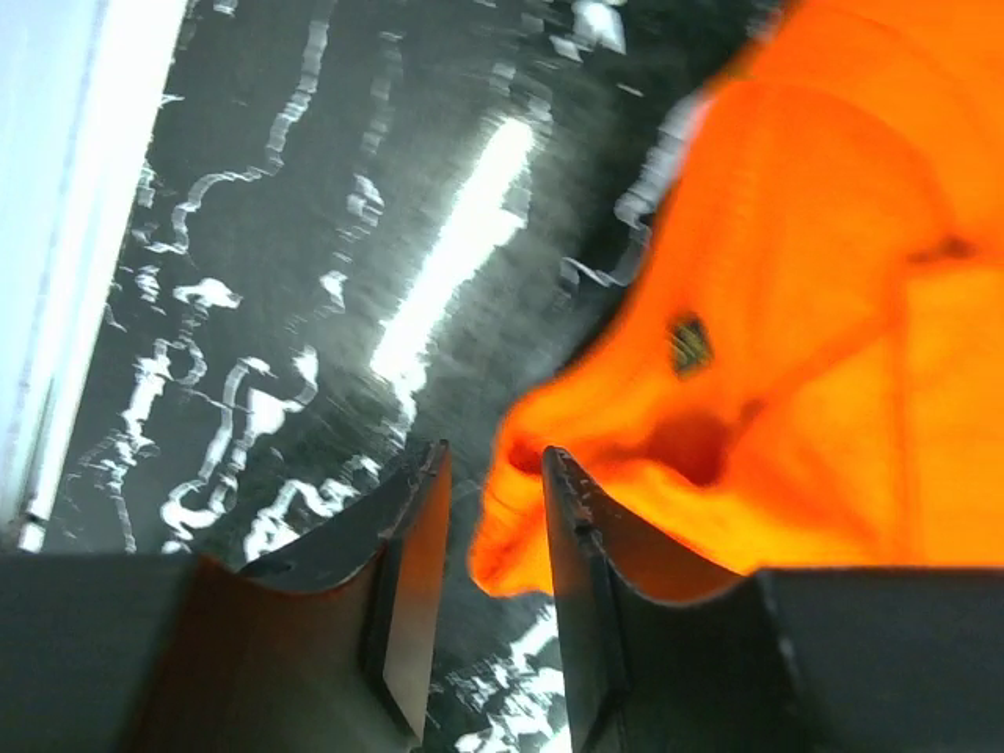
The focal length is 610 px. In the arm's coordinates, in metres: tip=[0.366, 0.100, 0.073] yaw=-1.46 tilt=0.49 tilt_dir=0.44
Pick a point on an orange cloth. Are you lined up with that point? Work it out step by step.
Orange cloth: at (832, 231)
Going straight down, the gripper lands at: (531, 365)
Error right in the picture ≈ 0.083 m
Error up in the picture ≈ 0.050 m
Picture right, in the arm's axes = (cos(yaw), sin(yaw)) = (cos(-1.46), sin(-1.46)) = (0.111, -0.994)
Picture up, in the arm's axes = (-sin(yaw), cos(yaw)) = (0.994, 0.111)
Move = error right · picture right + error up · picture up = 0.083 · (0.111, -0.994) + 0.050 · (0.994, 0.111) = (0.059, -0.077) m
Goal = tip + move = (0.366, 0.100) + (0.059, -0.077) = (0.425, 0.023) m
Distance to move = √(0.059² + (-0.077)²) = 0.097 m
Lined up (within 0.02 m)? 0.097 ≥ 0.02, so no
